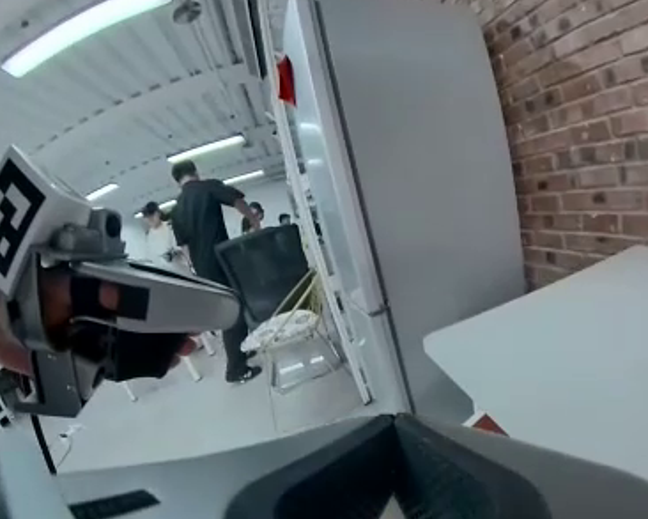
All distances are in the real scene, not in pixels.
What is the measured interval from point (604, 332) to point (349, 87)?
0.697 meters

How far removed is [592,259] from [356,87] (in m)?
0.776

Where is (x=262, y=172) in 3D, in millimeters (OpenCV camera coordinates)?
(-1022, -1413, 4464)

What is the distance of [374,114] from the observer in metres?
0.614

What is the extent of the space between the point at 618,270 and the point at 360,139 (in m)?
0.627

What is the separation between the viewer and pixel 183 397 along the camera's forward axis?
210.9cm

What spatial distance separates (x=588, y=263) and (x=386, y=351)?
642mm

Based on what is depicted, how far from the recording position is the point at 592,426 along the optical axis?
0.121 meters

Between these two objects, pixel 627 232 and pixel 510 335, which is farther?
pixel 627 232

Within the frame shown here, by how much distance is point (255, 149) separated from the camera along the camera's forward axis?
14.364ft

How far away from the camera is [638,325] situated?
18.1 centimetres

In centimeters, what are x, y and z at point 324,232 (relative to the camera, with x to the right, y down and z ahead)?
(0.2, -10.4, 106.1)

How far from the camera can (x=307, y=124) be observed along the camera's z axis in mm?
761

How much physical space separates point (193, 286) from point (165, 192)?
568.9 centimetres

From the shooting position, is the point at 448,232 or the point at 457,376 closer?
the point at 457,376

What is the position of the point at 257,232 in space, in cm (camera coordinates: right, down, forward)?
(-37.4, -15.0, 155.3)

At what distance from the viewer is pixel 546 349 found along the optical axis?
22.9cm

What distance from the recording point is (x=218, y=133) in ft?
13.845

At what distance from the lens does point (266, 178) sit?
4.486 meters

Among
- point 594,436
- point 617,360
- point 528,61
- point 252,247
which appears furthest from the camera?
point 252,247

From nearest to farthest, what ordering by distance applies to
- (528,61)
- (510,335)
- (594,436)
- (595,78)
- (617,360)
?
(594,436) < (617,360) < (510,335) < (595,78) < (528,61)

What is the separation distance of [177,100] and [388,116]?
347.0 cm

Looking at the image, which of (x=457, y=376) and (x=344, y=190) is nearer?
(x=457, y=376)
